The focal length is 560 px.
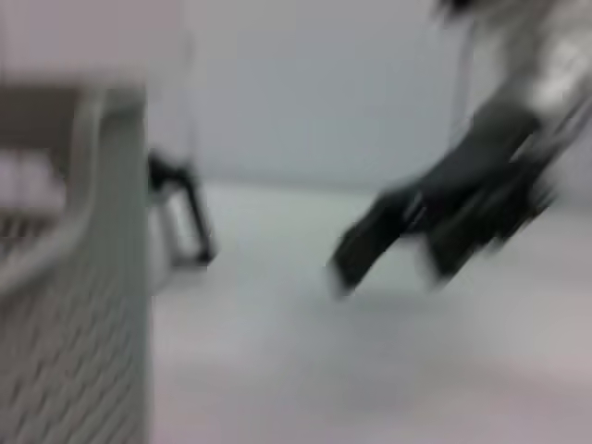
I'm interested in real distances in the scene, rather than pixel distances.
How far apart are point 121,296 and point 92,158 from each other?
0.060m

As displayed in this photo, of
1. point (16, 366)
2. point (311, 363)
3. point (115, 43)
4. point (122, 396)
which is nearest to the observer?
point (16, 366)

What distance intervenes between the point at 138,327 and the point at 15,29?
37.8 cm

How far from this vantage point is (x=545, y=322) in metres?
0.422

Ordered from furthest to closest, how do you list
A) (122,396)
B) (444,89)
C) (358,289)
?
(444,89) > (358,289) > (122,396)

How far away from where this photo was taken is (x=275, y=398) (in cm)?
34.2

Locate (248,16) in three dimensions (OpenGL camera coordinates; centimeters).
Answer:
(-5.9, 29.9, -80.8)

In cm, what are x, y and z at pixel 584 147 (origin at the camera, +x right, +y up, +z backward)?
(38.1, 10.2, -73.8)

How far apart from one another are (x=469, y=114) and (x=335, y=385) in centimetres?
53.7

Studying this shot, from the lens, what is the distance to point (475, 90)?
2.503 feet

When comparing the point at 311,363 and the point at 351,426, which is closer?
the point at 351,426

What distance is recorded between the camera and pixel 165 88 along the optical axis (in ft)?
2.481

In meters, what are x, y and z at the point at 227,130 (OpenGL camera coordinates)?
(-0.098, 0.147, -0.874)

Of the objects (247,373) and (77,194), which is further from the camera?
(247,373)

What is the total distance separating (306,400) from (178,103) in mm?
561

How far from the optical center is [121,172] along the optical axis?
0.199m

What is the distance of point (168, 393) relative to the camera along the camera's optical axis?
348mm

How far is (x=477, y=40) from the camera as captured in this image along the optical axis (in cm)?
74.2

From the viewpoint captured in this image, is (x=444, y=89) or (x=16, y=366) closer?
(x=16, y=366)

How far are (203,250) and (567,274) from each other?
322 millimetres

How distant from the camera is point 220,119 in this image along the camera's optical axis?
2.859 ft

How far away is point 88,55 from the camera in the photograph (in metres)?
0.587

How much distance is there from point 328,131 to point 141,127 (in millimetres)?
640
